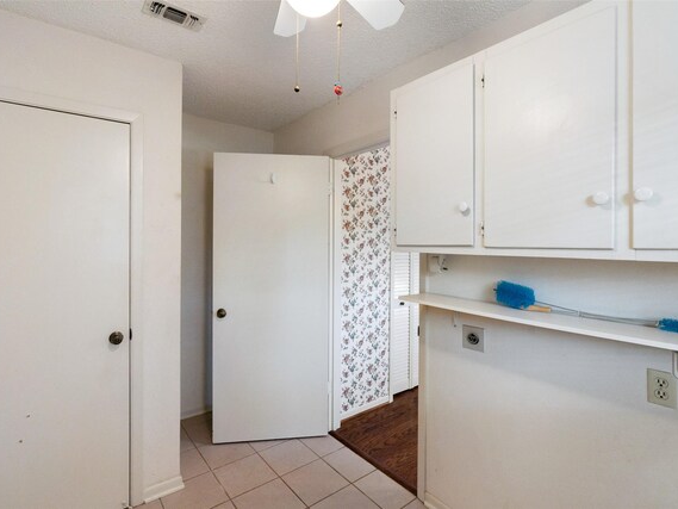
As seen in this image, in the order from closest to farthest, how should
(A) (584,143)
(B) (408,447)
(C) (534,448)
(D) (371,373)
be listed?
1. (A) (584,143)
2. (C) (534,448)
3. (B) (408,447)
4. (D) (371,373)

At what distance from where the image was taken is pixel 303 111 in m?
2.57

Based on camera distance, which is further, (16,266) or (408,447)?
(408,447)

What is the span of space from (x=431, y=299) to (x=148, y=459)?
69.6 inches

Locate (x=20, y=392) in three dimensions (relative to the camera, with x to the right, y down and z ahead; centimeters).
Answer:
(-146, 63, 144)

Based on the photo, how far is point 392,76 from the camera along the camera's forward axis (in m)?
1.95

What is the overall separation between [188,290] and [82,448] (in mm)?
1240

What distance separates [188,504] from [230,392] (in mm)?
678

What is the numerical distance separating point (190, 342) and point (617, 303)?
8.90 ft

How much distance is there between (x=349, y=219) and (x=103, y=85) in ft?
5.83

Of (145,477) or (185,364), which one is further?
(185,364)

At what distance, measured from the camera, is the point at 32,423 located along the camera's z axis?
147cm

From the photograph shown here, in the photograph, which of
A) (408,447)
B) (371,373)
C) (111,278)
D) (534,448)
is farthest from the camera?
(371,373)

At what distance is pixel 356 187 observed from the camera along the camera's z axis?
108 inches

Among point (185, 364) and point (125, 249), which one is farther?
point (185, 364)

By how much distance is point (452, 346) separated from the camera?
165cm

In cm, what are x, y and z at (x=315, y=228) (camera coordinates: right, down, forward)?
(-18, -20, 240)

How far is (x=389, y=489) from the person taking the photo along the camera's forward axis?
1.88 metres

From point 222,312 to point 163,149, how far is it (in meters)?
1.12

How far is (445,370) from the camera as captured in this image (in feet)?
5.51

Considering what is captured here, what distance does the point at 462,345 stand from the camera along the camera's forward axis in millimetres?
1606

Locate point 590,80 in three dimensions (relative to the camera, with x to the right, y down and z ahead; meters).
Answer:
(0.73, -0.51, 0.96)

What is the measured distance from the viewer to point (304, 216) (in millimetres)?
2380
